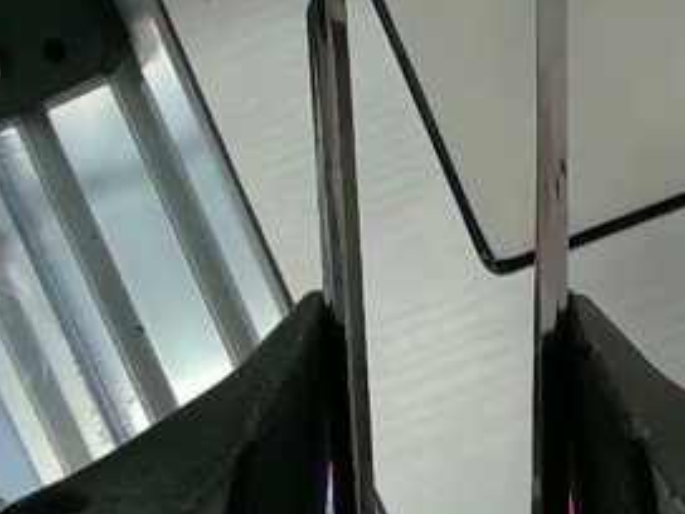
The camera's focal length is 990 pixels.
Prompt: What's the camera's distance to the spot at pixel (643,490)? Round it.
Response: 8 centimetres.

Prompt: Does the camera see the spot at pixel (275,497) at a greater distance than the spot at pixel (472,159)?
Response: No.

Prompt: Depth estimate for the spot at pixel (16,157), please. Round it.
Response: 27 centimetres.

Prompt: What's the depth to the spot at pixel (494,99)? Round it.
Response: 22 centimetres.

Prompt: How far away from the viewer does the spot at pixel (253,36) sit? Round it.
Response: 25 centimetres.

Prompt: How far away does the spot at pixel (414,132) sit from the point where this was shot? Round it.
Response: 24 centimetres.

Prompt: how far away is the spot at pixel (643,490) from the spot at pixel (494,99)
Round it.
Response: 15 centimetres.

Prompt: what's the real distance the spot at pixel (253,36) to the spot at pixel (16,157)
Round it.
Response: 7 centimetres.

